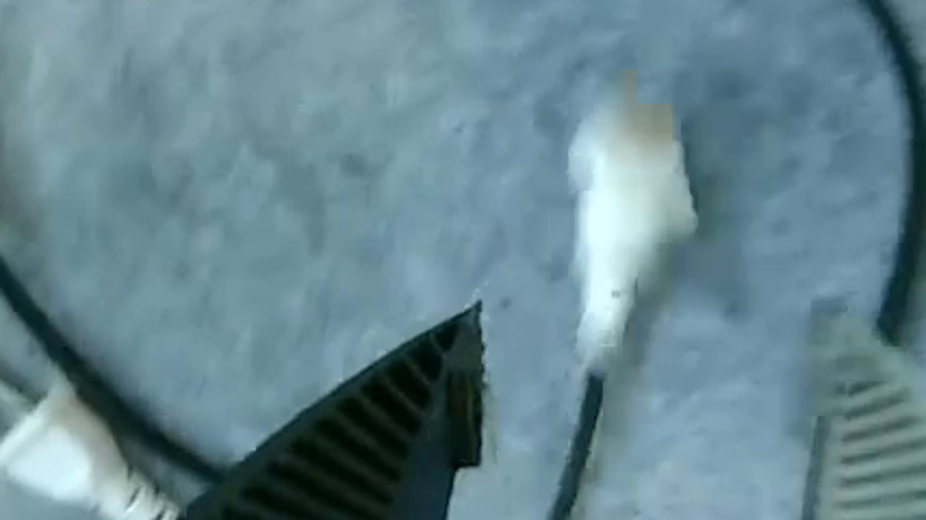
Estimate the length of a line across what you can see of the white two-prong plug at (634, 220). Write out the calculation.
True size ≈ 2.3 cm
Edge pixels: (575, 223), (696, 218)
Size in pixels = √((696 − 575)² + (223 − 218)²) = 121 px
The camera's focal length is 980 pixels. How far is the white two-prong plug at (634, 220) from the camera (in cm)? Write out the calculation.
Distance = focal length × true size / size in pixels = 980 × 2.3 / 121 = 18.6 cm
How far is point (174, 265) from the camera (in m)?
0.196
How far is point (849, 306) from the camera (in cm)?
18.2
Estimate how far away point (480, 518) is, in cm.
20.6
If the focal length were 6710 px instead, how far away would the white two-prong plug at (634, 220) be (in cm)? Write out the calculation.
Distance = focal length × true size / size in pixels = 6710 × 2.3 / 121 = 127.5 cm
